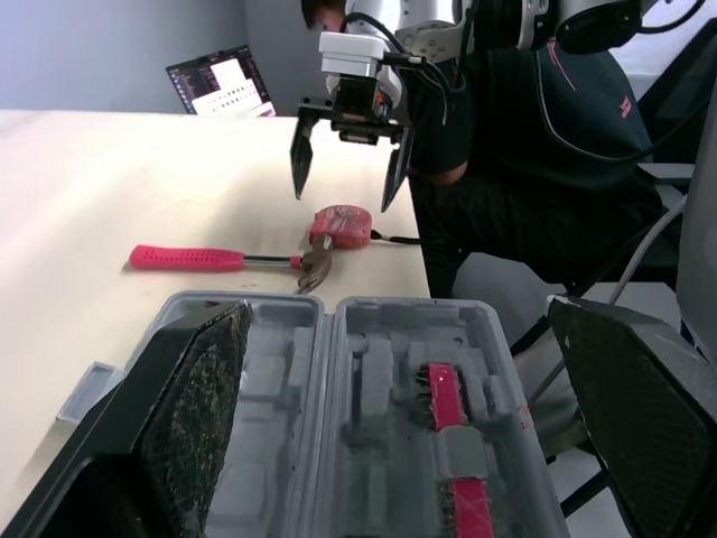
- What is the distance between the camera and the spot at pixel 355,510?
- 22.2 cm.
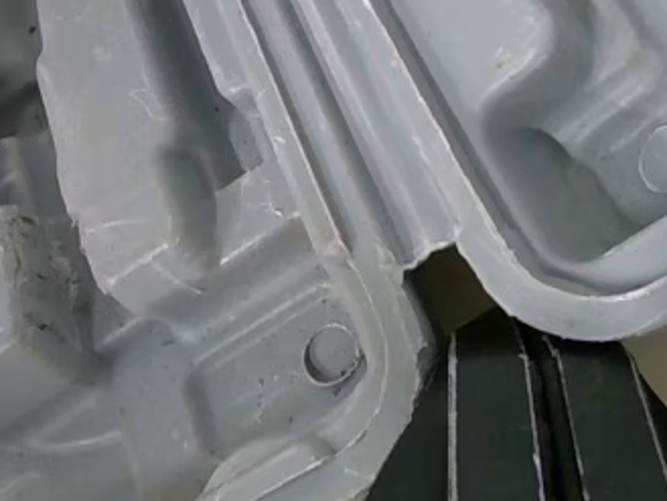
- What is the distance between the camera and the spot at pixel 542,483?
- 6.2 cm.
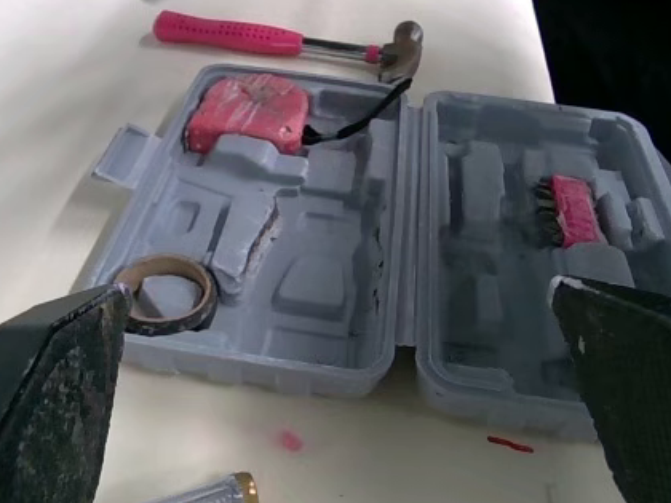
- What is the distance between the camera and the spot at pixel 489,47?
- 43.5 cm.
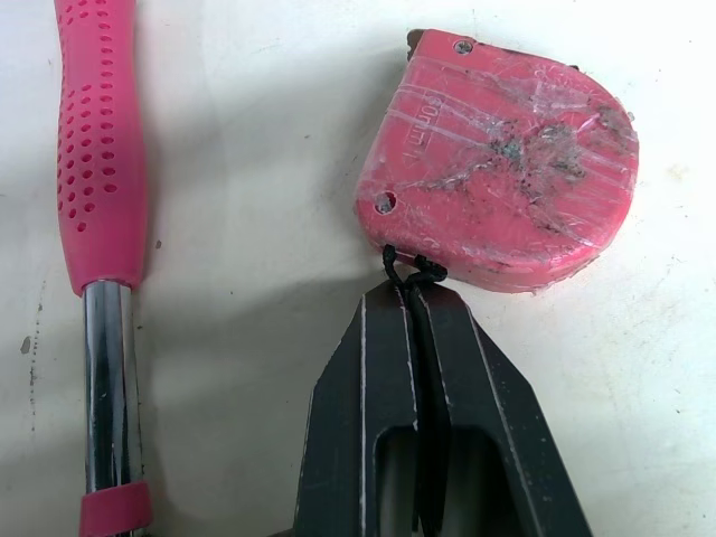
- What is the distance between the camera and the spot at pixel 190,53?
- 14.0 cm.
